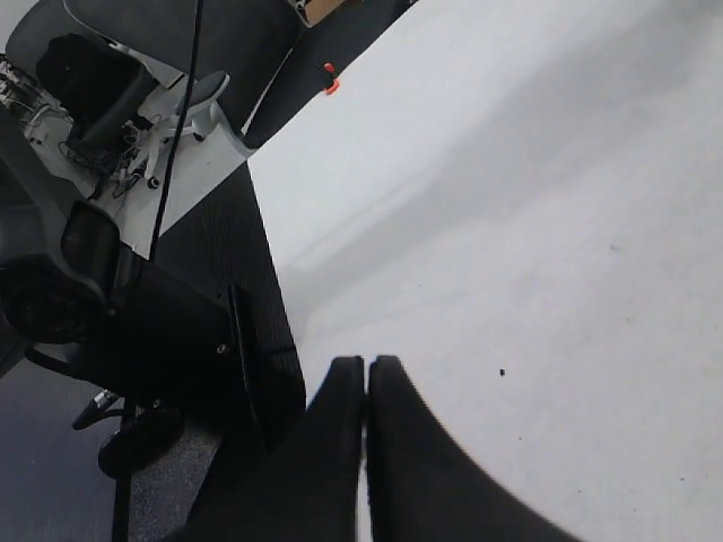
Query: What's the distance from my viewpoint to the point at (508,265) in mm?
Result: 310 mm
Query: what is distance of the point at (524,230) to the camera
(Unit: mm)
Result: 317 mm
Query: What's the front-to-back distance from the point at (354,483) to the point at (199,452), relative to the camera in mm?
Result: 308 mm
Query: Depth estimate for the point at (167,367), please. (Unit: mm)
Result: 403 mm
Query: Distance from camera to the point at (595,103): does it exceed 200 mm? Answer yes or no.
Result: Yes
